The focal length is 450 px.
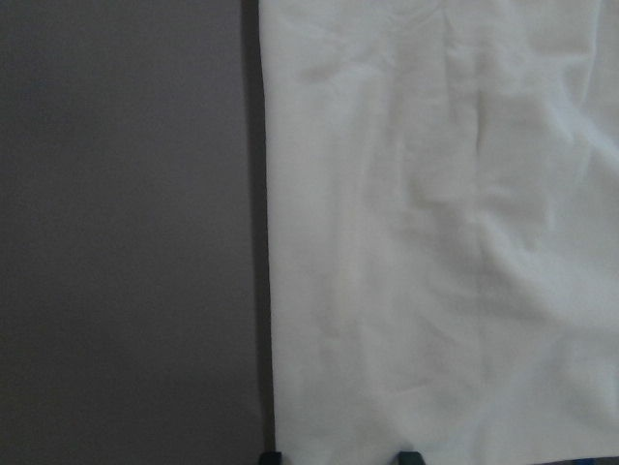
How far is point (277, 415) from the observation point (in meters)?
0.157

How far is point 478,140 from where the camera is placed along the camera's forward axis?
0.179 meters

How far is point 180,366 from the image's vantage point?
154mm

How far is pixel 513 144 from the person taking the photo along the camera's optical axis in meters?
0.180

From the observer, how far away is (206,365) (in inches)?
6.14

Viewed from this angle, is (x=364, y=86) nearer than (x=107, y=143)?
No

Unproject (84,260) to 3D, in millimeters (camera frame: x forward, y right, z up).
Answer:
(152, -76, -8)

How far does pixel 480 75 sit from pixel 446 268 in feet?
0.265

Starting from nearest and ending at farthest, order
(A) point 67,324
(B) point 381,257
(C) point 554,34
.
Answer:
(A) point 67,324 → (B) point 381,257 → (C) point 554,34

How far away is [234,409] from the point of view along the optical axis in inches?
6.14

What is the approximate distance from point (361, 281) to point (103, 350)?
92mm

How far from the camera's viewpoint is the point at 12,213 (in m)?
0.149

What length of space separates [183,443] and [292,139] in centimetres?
11.3

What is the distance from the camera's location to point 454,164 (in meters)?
0.176

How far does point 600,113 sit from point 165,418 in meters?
0.216

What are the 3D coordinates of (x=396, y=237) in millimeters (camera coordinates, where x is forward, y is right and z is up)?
(171, 33, -1)

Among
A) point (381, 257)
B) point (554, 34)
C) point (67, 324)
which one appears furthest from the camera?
point (554, 34)

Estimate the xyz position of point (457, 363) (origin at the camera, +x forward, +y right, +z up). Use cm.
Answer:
(16.6, 5.4, -4.7)

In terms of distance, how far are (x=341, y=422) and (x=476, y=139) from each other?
119mm

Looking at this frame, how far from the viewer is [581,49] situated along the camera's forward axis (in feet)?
0.651

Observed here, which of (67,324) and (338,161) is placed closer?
(67,324)

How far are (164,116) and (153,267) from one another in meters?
0.056
